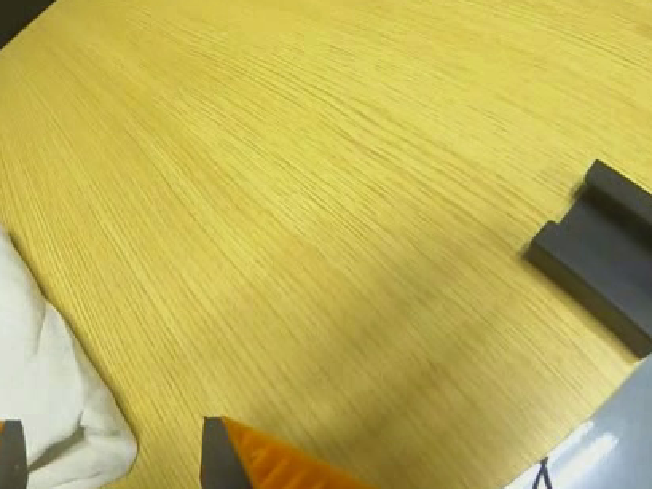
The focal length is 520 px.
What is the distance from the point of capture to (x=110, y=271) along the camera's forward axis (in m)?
0.275

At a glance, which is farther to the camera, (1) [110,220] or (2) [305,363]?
(1) [110,220]

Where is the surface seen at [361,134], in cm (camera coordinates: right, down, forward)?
(2.1, -6.3, 26.5)

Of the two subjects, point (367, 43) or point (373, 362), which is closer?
point (373, 362)

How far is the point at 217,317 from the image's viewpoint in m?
0.239

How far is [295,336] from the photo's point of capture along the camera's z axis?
0.222 metres

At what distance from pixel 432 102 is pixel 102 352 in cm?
22.9

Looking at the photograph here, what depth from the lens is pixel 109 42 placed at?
16.34 inches

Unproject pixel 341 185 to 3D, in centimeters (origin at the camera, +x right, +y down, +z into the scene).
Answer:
(0.9, -3.2, 25.3)

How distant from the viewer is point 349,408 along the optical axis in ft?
0.649

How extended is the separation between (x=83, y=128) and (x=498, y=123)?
30.4 centimetres

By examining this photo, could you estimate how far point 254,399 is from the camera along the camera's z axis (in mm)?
212

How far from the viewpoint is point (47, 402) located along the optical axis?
0.689 feet

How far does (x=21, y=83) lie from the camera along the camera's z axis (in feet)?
1.460

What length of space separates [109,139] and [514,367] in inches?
12.27

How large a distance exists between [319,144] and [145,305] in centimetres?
13.4

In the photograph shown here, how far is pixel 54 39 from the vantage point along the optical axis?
18.44 inches

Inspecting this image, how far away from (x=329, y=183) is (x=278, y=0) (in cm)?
19.8

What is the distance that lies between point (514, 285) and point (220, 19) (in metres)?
0.311

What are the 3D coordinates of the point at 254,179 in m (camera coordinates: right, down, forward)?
(-0.038, -0.040, 0.275)
